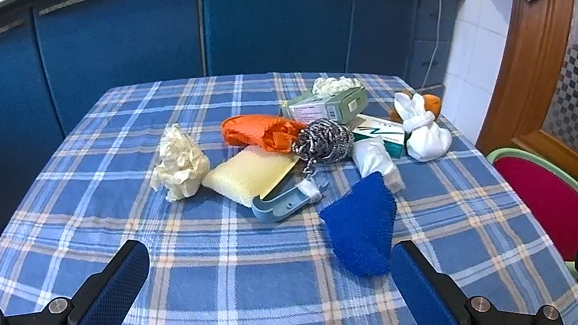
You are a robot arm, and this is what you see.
From which side should air be blown at the crumpled paper wad to move it away from the photo's middle, right or left? Answer: right
Swinging the camera to the right, is the crumpled paper wad lost from view later or earlier than the middle of the current shot? Answer: earlier
